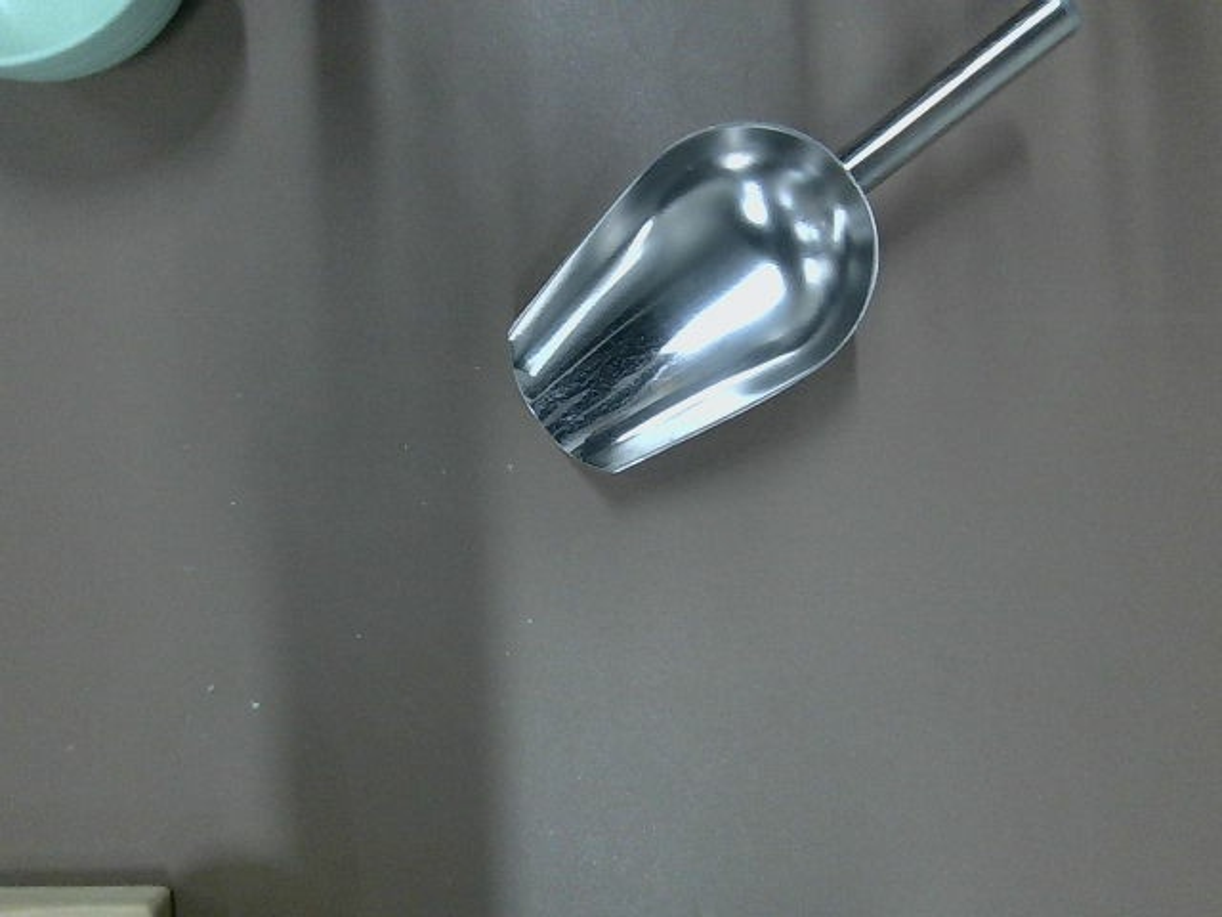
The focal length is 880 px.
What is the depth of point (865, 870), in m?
0.355
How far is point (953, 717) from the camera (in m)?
0.355
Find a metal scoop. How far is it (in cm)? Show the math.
Pixel: (695, 298)
Opposite edges: (718, 126), (875, 283)
Apparent size = sqrt((875 - 718)**2 + (283 - 126)**2) = 222 px
True size ~ 8.1 cm
Distance from the camera = focal length * true size / apparent size = 880 * 8.1 / 222 = 32.1 cm
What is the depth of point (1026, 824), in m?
0.354
